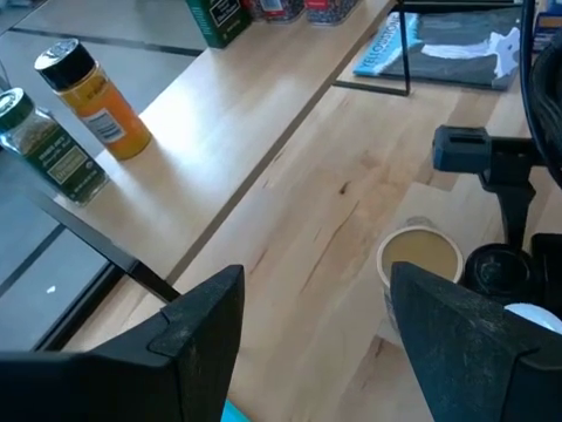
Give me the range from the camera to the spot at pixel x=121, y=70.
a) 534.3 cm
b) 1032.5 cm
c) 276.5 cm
c

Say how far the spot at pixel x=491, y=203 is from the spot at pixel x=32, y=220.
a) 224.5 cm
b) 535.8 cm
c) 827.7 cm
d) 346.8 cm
a

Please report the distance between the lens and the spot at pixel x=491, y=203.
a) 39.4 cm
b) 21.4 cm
a

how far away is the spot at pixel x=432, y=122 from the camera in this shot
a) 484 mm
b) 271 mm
a

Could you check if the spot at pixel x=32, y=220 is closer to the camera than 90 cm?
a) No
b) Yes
a

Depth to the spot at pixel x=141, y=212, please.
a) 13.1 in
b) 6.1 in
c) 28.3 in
a

